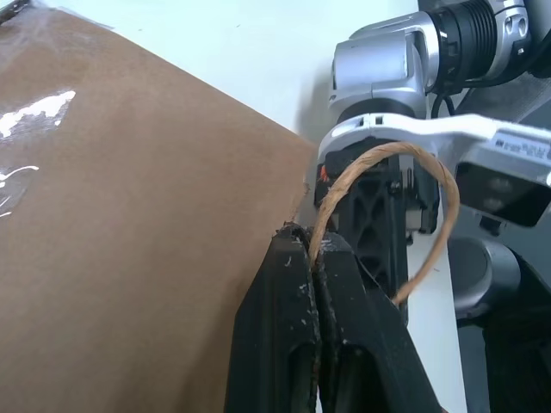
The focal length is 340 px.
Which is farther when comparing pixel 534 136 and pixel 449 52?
pixel 449 52

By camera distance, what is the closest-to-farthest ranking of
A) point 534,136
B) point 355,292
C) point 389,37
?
point 355,292, point 534,136, point 389,37

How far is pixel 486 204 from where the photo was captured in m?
0.16

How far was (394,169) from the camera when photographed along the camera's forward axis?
149 mm

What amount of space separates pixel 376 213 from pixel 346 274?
7.9 centimetres

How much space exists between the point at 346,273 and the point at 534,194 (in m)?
0.12

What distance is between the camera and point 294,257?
0.241ft

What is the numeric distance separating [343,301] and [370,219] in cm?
8.4

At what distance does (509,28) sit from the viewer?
21.5 centimetres

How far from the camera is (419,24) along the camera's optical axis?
211 millimetres

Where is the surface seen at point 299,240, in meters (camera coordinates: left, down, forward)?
(-0.006, 0.008, 0.081)

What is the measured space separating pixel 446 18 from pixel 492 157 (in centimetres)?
12.7

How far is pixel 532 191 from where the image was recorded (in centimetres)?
14.0

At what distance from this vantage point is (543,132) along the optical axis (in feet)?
0.45

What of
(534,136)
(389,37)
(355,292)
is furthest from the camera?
(389,37)

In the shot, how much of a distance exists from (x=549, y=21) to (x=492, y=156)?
0.462 feet

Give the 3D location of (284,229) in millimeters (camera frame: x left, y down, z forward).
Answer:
(-3, 5, 88)

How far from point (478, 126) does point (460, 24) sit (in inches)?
4.42

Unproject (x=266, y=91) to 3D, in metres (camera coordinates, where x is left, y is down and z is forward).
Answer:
(0.006, -0.092, 0.266)

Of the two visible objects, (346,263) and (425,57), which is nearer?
(346,263)

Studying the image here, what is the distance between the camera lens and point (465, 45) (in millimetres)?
216

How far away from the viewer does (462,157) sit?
15.0 centimetres

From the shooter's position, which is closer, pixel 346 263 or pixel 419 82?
pixel 346 263
